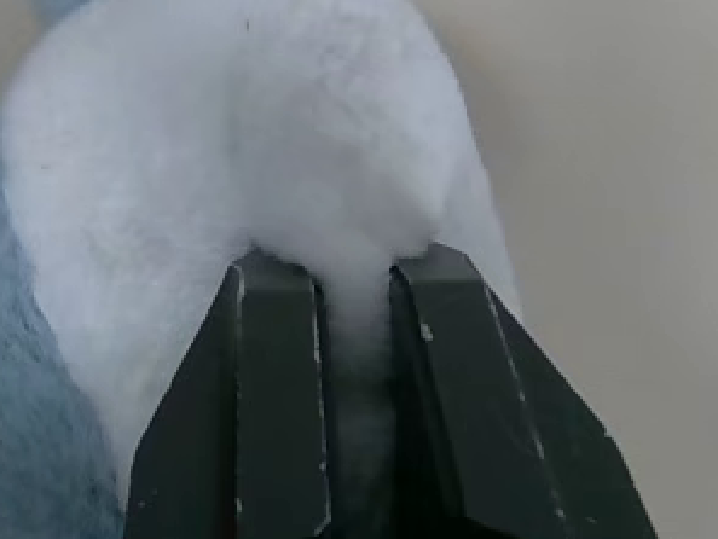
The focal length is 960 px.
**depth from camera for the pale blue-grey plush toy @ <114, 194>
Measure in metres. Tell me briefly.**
The camera sees the pale blue-grey plush toy @ <114, 194> at a depth of 0.094m.

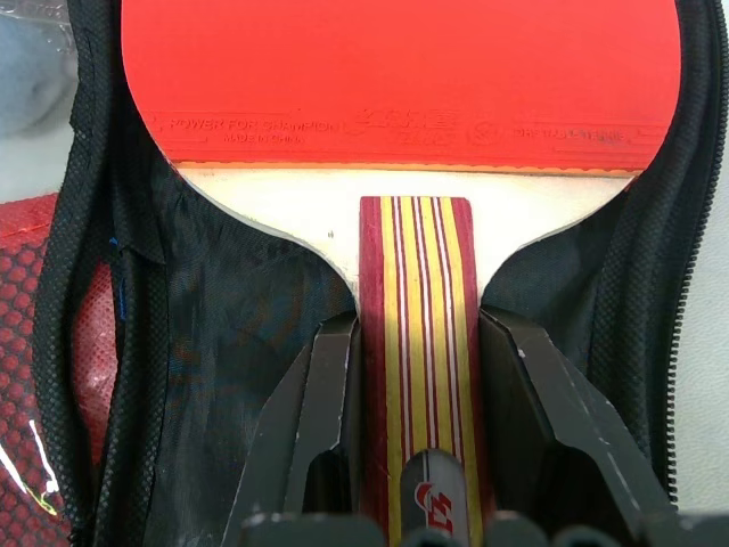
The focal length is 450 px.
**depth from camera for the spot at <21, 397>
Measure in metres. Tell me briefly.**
The camera sees the spot at <21, 397> at a depth of 0.104m.

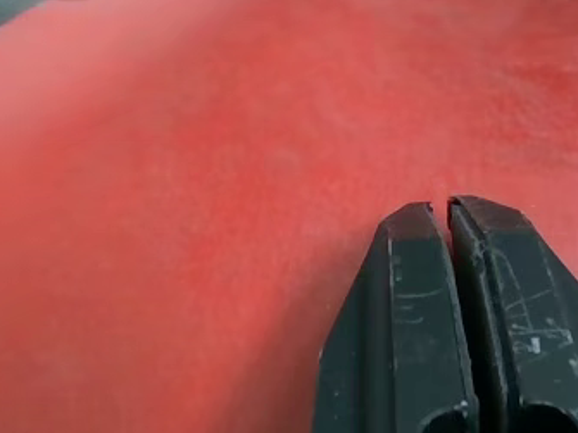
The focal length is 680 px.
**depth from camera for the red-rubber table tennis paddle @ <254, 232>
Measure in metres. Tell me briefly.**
The camera sees the red-rubber table tennis paddle @ <254, 232> at a depth of 0.113m.

